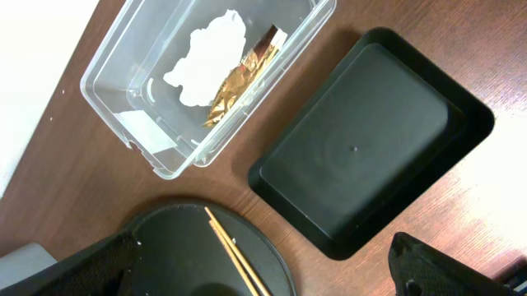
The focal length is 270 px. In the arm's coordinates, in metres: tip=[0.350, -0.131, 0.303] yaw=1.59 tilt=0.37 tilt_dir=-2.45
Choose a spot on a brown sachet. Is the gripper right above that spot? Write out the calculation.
Brown sachet: at (242, 76)
Where the gripper would land: (312, 142)
Gap right in the picture ≈ -0.097 m
Gap up in the picture ≈ 0.093 m
Picture right, in the arm's axes = (cos(yaw), sin(yaw)) = (cos(1.59), sin(1.59)) = (-0.019, 1.000)
Picture up, in the arm's axes = (-sin(yaw), cos(yaw)) = (-1.000, -0.019)
Move = gap right * picture right + gap up * picture up = -0.097 * (-0.019, 1.000) + 0.093 * (-1.000, -0.019) = (-0.091, -0.099) m
Goal = tip + move = (0.350, -0.131) + (-0.091, -0.099) = (0.259, -0.230) m
Distance to move = sqrt((-0.091)^2 + (-0.099)^2) = 0.134 m
Lined up (within 0.02 m)? 0.134 >= 0.02, so no
